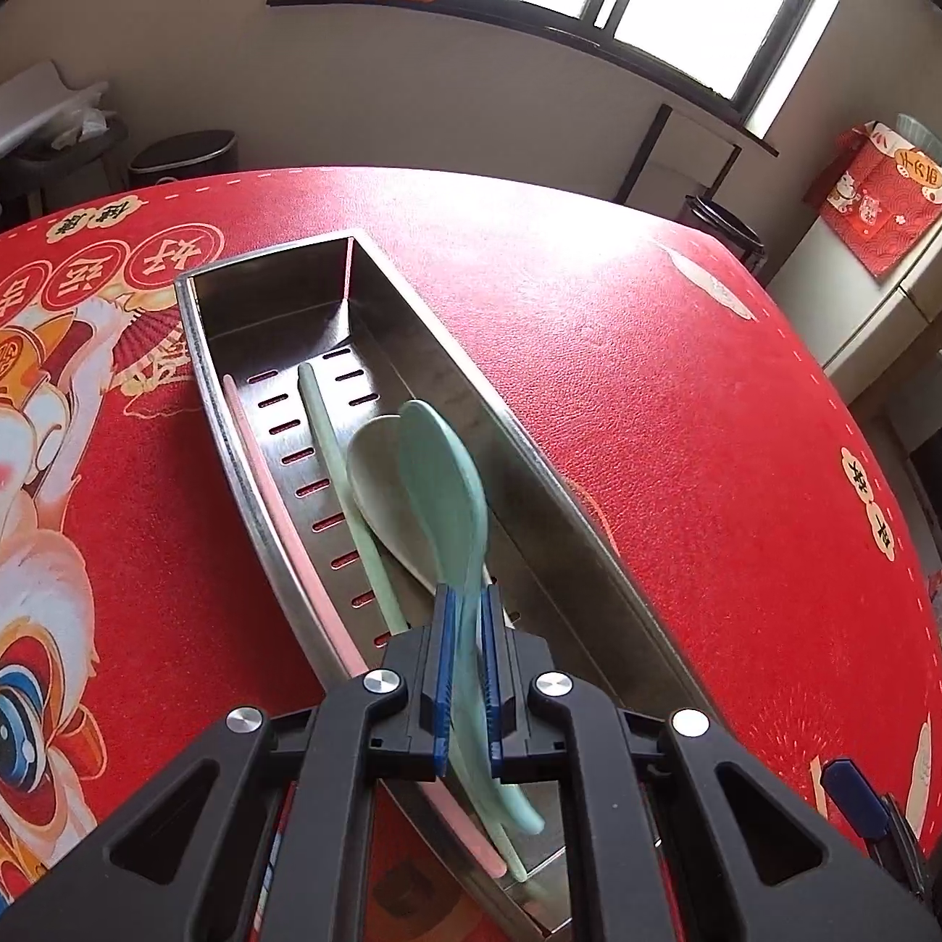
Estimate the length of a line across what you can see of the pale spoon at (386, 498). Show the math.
Physical size ≈ 5.6 cm
Edges: (367, 423), (404, 566)
Apparent size = √((404 - 367)² + (566 - 423)²) = 148 px
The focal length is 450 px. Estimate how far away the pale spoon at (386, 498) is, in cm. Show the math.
Depth = focal length × physical size / apparent size = 450 × 5.6 / 148 = 17.0 cm
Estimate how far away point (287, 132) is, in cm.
73.5
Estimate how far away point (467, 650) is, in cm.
12.1
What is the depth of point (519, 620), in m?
0.16
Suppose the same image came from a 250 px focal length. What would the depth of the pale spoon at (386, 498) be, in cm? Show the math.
Depth = focal length × physical size / apparent size = 250 × 5.6 / 148 = 9.5 cm
